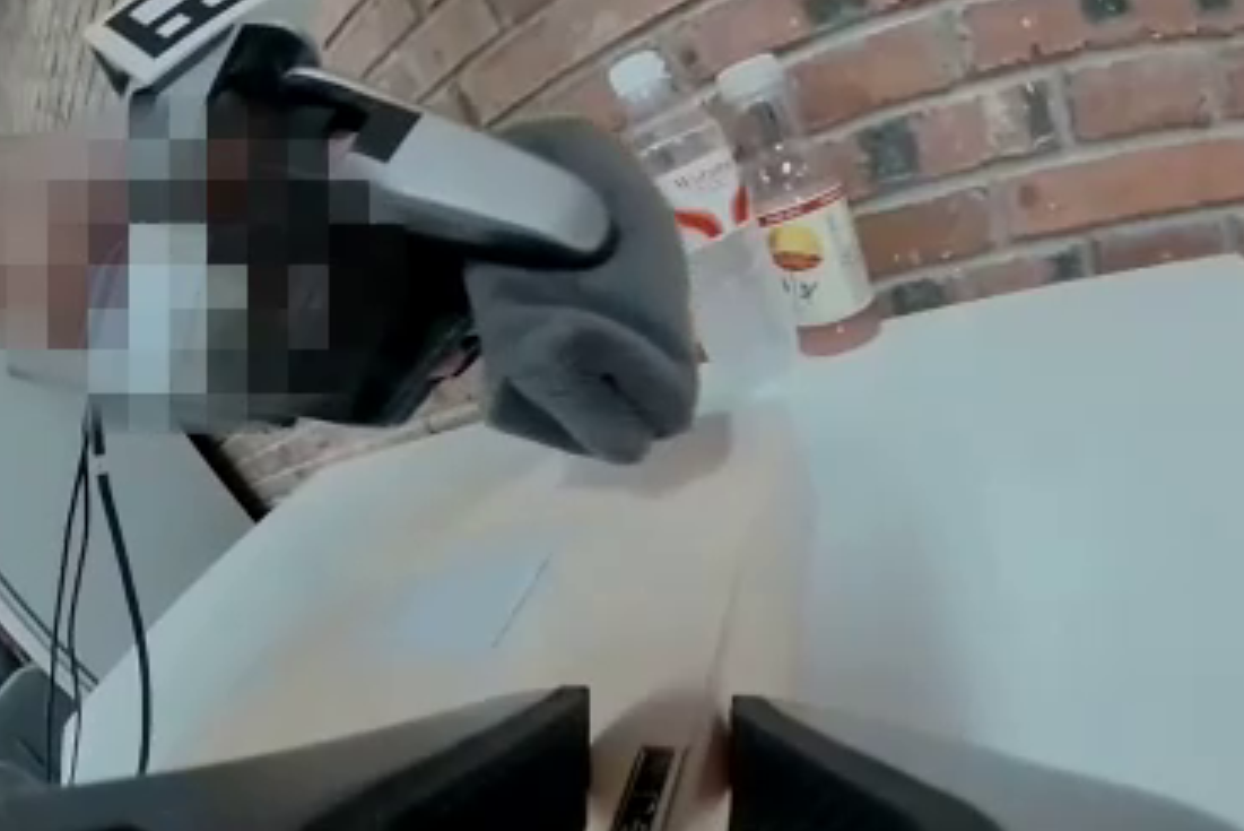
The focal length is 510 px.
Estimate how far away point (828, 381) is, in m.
0.32
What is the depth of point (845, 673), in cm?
16.3
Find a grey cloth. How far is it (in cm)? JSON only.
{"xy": [591, 368], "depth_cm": 14.4}
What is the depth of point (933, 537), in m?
0.19
